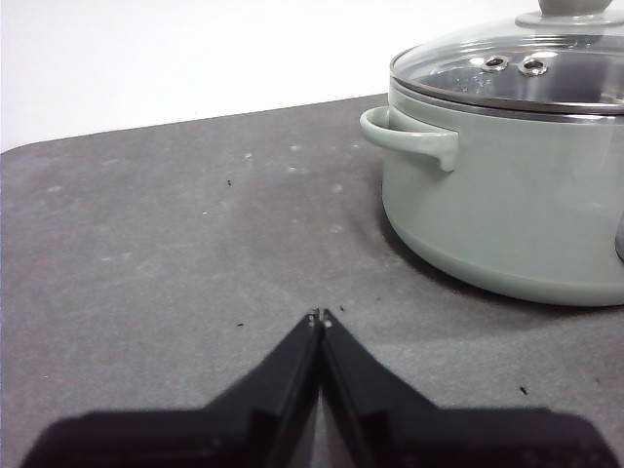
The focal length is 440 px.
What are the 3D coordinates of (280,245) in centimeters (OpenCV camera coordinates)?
(-3.4, 1.0, 39.3)

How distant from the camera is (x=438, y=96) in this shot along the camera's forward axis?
0.265 meters

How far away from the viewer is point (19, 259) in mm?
402

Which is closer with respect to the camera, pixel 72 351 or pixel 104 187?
pixel 72 351

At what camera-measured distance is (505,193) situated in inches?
9.97

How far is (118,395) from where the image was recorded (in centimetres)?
26.5

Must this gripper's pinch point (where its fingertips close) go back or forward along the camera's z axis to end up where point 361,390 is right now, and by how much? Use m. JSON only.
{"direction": "back", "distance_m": 0.048}

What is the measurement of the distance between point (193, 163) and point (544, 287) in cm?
44.3

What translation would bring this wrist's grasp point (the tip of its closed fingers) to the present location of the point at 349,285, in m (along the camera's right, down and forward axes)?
(0.023, 0.012, 0.205)

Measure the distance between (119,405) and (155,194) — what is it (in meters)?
0.290

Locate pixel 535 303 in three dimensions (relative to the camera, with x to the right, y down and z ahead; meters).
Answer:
(0.147, 0.047, 0.302)

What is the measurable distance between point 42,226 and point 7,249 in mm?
41

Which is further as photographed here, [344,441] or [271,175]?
[271,175]

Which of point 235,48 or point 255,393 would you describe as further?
point 235,48

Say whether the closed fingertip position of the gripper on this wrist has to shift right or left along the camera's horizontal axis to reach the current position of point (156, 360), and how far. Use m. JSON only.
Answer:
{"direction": "left", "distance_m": 0.105}

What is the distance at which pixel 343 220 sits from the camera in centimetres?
41.9

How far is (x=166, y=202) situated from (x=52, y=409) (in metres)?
0.261

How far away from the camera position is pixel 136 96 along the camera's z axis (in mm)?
700

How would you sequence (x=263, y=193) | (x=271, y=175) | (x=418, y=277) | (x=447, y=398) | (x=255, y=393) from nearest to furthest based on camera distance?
1. (x=255, y=393)
2. (x=447, y=398)
3. (x=418, y=277)
4. (x=263, y=193)
5. (x=271, y=175)

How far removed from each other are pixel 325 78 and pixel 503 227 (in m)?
0.578

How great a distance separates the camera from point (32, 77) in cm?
65.3

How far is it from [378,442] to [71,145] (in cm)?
73.6

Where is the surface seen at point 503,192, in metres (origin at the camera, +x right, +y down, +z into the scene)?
(0.105, -0.024, 0.254)

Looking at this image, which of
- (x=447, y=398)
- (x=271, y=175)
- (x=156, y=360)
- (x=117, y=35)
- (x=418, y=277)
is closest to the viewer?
(x=447, y=398)

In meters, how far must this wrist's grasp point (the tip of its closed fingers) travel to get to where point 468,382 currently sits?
0.159

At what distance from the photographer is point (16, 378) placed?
0.282 metres

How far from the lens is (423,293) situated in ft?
1.053
